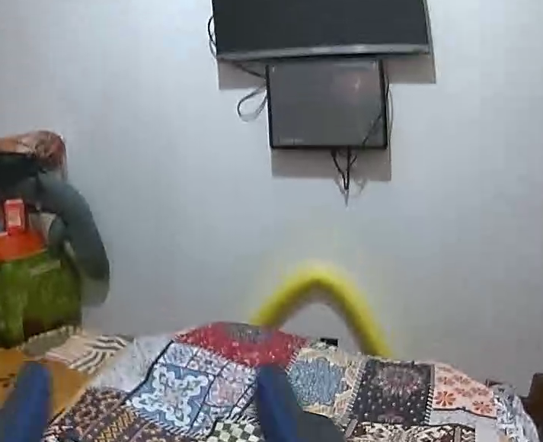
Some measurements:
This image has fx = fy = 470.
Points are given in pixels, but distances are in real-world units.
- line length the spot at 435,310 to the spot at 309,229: 0.54 meters.
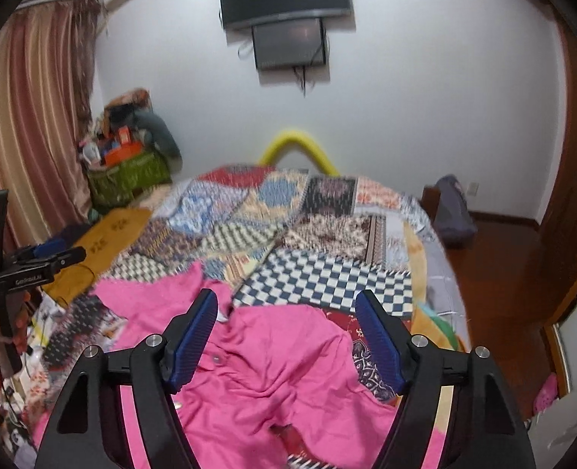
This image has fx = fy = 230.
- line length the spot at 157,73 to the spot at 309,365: 1.91 meters.
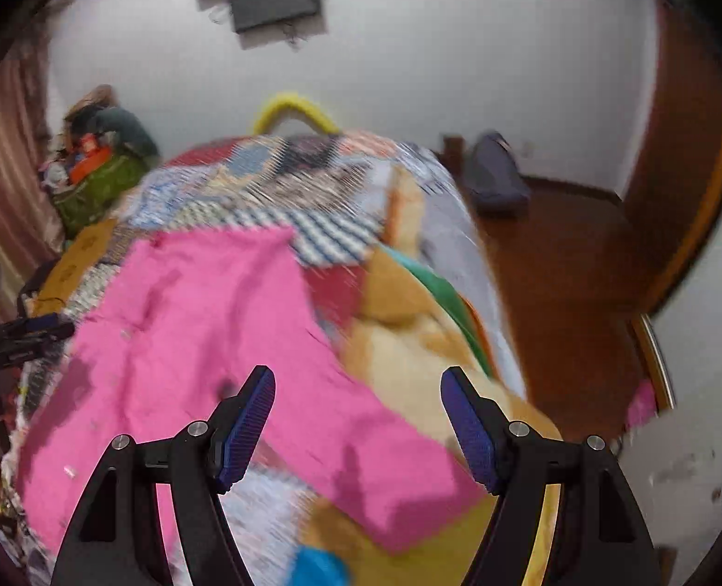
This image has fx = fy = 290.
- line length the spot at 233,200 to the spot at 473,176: 1.08 meters.
